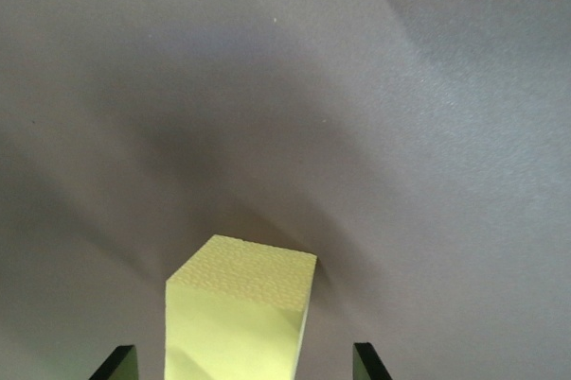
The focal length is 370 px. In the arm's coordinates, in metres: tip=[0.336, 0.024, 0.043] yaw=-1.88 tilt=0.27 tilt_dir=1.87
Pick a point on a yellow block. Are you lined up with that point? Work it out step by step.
Yellow block: at (237, 301)
Going straight down, the gripper lands at: (246, 348)
Gap right in the image ≈ 0.000 m
Gap up in the image ≈ 0.027 m
Image right, in the arm's axes = (cos(yaw), sin(yaw)) = (cos(-1.88), sin(-1.88)) = (-0.304, -0.953)
Image up, in the arm's axes = (-sin(yaw), cos(yaw)) = (0.953, -0.304)
Move = gap right × image right + gap up × image up = 0.000 × (-0.304, -0.953) + 0.027 × (0.953, -0.304) = (0.026, -0.008) m
New position = tip + move = (0.336, 0.024) + (0.026, -0.008) = (0.362, 0.016) m
Distance to move = √(0.026² + (-0.008)²) = 0.027 m
Lined up (within 0.02 m)? 0.027 ≥ 0.02, so no
